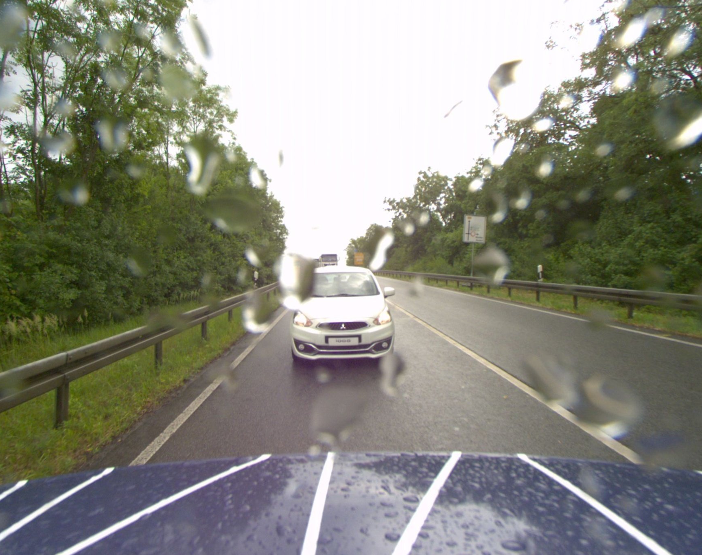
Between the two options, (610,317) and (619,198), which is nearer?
(610,317)

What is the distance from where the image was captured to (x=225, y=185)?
2501 cm

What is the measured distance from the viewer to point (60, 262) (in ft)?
26.1

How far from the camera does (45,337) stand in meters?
6.92

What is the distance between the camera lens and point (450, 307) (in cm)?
1329

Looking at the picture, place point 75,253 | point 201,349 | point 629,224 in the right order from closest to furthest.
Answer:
1. point 201,349
2. point 75,253
3. point 629,224

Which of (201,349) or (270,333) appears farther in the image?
(270,333)

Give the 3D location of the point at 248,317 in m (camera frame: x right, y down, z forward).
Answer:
(-3.06, 1.17, 10.84)

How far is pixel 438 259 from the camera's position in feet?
101

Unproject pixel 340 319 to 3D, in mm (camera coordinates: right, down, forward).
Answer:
(-188, 660, 5932)

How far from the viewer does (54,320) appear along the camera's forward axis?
794 cm

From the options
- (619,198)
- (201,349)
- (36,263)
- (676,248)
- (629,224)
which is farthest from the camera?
(619,198)

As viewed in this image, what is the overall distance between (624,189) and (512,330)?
29.3ft

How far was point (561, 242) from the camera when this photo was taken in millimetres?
19541

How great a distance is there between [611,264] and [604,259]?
26 cm

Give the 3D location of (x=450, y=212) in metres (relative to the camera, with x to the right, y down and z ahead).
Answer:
(12.21, -8.08, 46.65)

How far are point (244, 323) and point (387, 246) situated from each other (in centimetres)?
5448

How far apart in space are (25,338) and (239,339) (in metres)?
3.69

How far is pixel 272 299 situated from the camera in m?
15.4

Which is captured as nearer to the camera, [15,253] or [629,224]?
[15,253]

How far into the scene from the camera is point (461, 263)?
105 ft

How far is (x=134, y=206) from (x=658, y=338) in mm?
14026

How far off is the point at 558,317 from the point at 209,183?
63.7 ft
